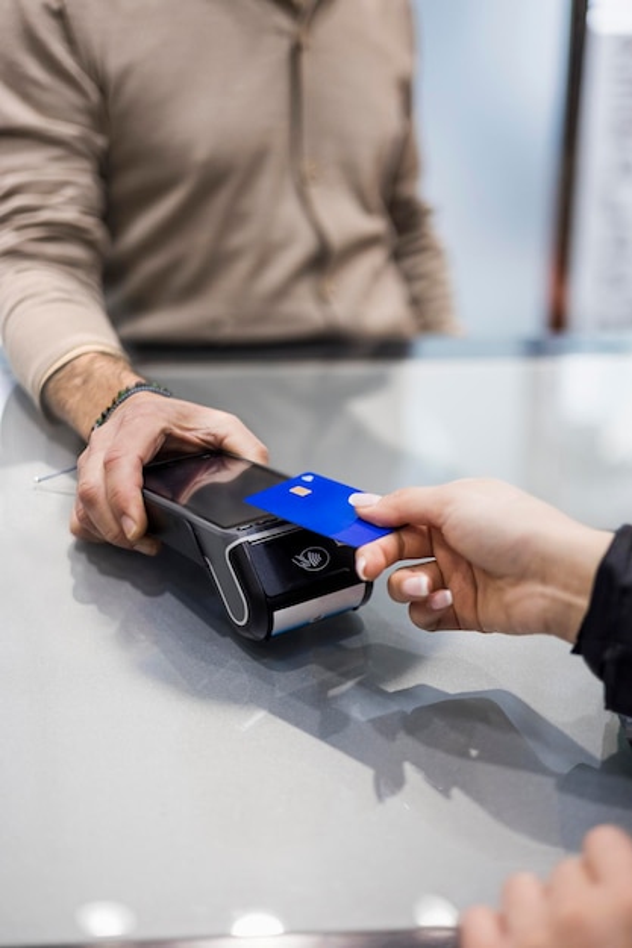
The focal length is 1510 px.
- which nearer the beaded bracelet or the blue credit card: blue credit card
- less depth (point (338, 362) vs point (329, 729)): point (329, 729)
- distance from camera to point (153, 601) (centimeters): 97.7
